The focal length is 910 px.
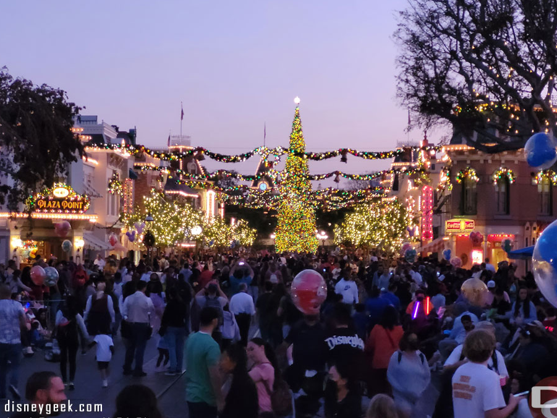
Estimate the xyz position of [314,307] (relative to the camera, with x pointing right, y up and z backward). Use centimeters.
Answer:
(37, -101, -931)

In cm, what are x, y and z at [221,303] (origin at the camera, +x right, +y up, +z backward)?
(-97, -161, -1554)

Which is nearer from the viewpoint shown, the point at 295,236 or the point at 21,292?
the point at 21,292

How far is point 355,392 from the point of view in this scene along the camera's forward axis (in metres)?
7.68

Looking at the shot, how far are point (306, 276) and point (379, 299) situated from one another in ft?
15.8

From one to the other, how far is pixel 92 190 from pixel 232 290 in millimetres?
30183

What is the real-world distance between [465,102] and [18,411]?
64.4 ft

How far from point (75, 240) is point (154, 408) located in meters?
44.5

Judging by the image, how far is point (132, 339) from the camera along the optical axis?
51.0ft

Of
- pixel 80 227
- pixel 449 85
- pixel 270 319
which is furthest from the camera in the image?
pixel 80 227

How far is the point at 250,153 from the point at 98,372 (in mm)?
26823

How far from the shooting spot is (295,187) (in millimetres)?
65504

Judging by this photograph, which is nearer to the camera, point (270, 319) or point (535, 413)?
point (535, 413)

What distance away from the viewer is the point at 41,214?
4340 cm

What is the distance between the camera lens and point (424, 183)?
60.6 metres

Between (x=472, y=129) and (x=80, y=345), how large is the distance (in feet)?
43.0

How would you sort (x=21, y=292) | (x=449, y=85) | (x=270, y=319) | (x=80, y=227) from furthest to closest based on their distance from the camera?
(x=80, y=227) > (x=449, y=85) > (x=21, y=292) > (x=270, y=319)

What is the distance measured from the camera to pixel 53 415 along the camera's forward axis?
546 cm

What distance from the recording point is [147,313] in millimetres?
15656

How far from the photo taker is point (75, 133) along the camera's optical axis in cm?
2520

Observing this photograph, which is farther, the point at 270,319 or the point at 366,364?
the point at 270,319

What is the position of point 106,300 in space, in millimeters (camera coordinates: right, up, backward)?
(-2883, -1530, -15214)

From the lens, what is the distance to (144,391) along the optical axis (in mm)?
4866
